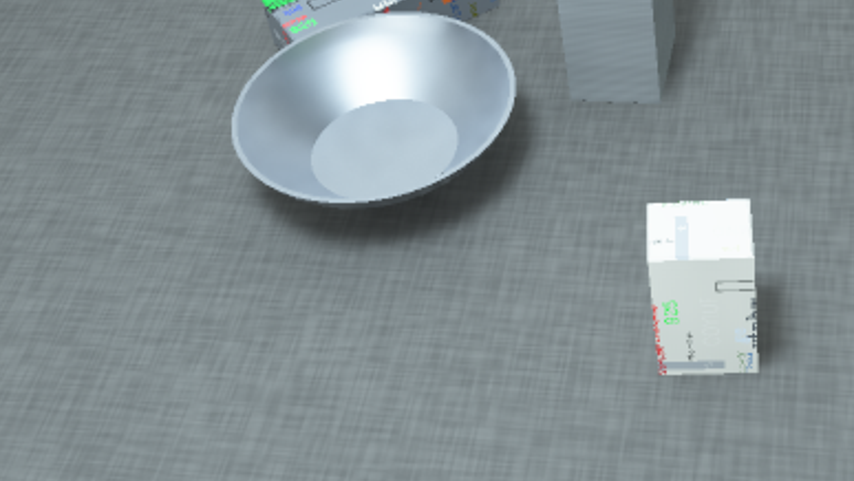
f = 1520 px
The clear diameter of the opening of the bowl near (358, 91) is 9.5 centimetres.
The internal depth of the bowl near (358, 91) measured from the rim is 2.2 centimetres.
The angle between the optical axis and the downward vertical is 45 degrees.
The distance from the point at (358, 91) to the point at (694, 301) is 17.4 centimetres.
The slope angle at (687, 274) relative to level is 90 degrees.
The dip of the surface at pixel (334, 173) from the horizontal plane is 0 degrees.
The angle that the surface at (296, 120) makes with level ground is 41 degrees.
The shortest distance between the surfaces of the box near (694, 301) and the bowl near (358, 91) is 7.2 centimetres.
